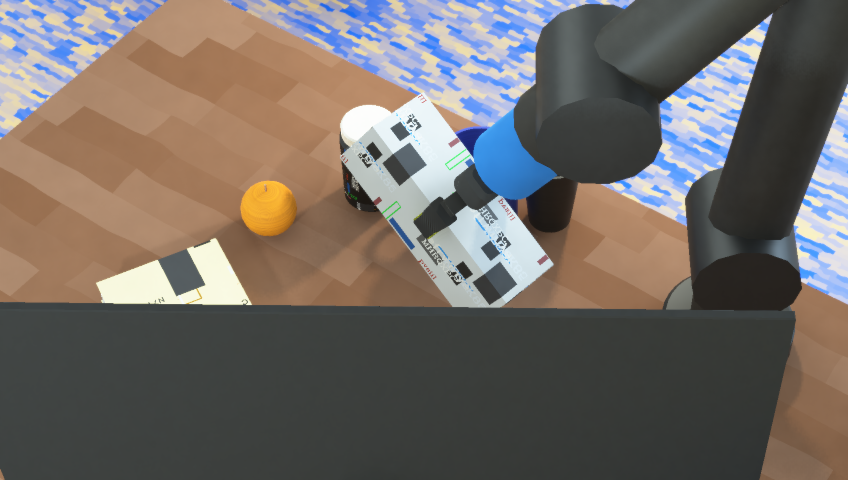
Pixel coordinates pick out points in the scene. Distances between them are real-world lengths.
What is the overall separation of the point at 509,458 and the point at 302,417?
163 mm

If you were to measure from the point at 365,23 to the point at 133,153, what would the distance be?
153.4 centimetres

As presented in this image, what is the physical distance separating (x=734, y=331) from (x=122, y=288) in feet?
2.70

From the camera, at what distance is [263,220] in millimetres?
1808

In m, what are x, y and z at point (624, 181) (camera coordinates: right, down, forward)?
(0.375, -0.109, 3.107)

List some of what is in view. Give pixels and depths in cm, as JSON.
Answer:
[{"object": "box", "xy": [426, 172], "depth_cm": 156.4}]

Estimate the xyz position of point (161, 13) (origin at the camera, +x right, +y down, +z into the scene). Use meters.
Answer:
(-0.331, -0.286, 2.095)

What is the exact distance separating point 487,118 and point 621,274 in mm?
1458

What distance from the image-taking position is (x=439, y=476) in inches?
50.79

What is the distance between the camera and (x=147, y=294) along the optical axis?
1.76 m

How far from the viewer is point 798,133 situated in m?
1.45

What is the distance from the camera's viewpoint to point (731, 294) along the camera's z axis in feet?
5.22

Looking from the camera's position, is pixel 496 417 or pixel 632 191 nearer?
pixel 496 417

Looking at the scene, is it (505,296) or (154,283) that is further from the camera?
(154,283)

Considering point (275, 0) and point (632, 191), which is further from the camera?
point (275, 0)

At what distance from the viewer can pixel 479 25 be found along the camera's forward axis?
11.158 feet

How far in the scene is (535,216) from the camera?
1.82 m

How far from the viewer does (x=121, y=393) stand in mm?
1221
